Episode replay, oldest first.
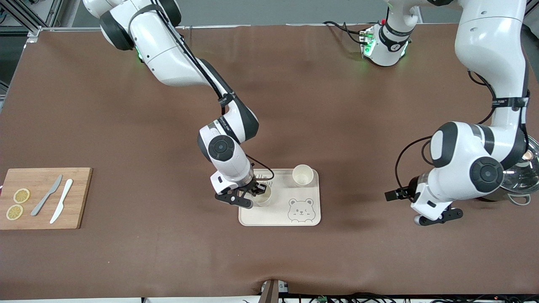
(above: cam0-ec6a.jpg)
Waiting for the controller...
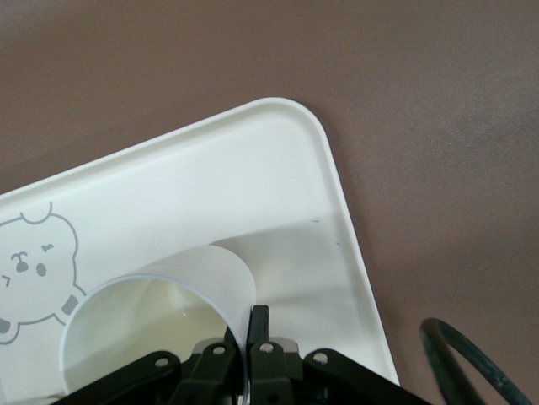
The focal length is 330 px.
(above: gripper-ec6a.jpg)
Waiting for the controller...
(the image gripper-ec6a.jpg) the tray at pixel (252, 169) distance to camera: 20.2 cm
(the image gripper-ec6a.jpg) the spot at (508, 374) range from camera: 18.0 cm
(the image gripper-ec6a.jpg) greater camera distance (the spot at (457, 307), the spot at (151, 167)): the spot at (151, 167)
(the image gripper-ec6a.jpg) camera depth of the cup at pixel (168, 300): 20.4 cm
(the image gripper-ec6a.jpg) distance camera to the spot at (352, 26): 19.1 cm
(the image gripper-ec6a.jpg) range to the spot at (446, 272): 18.5 cm
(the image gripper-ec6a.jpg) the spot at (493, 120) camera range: 17.8 cm
